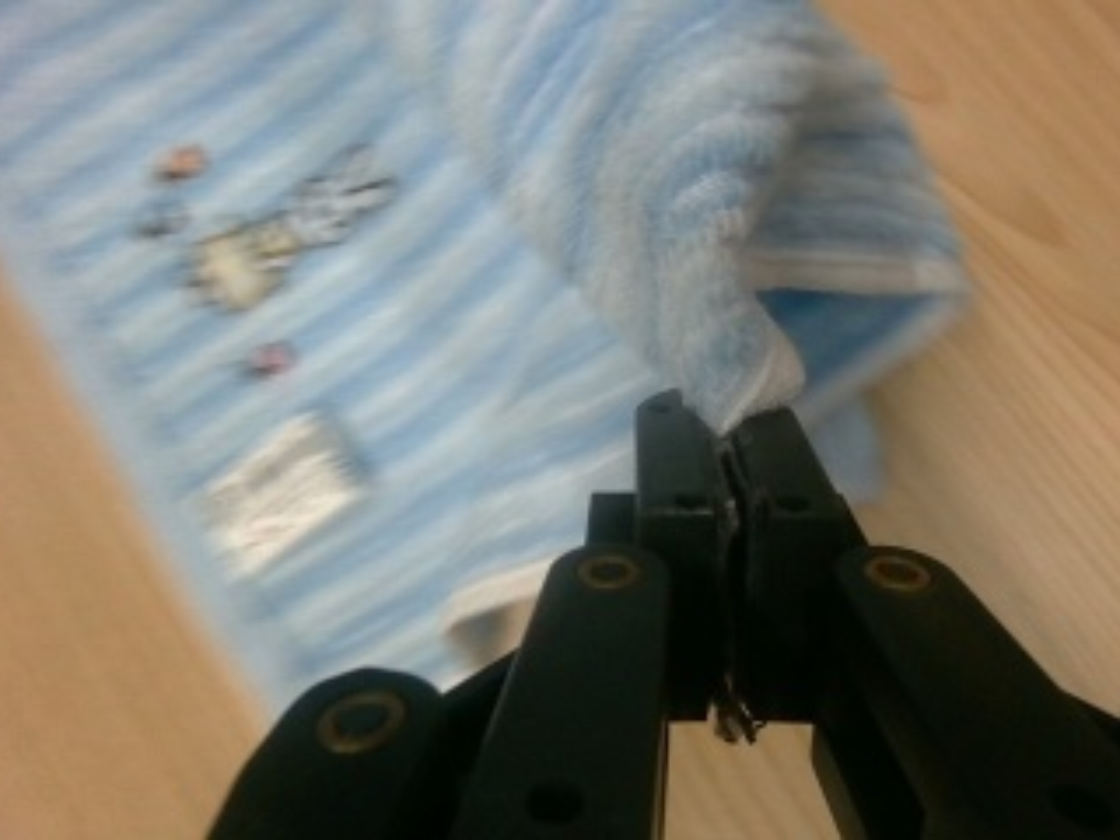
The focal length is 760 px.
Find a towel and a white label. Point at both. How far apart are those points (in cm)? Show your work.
Towel: pixel (390, 229), depth ≈ 20.7 cm
White label: pixel (292, 484), depth ≈ 20.1 cm
Offset across the image ≈ 7.3 cm
Depth offset = 20.7 − 20.1 = 0.6 cm
Total distance = √(offset across the image² + depth offset²) = √(7.3² + 0.6²) = 7.3 cm
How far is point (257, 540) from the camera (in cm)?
19.9
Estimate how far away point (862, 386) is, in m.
0.20
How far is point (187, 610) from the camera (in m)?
0.20
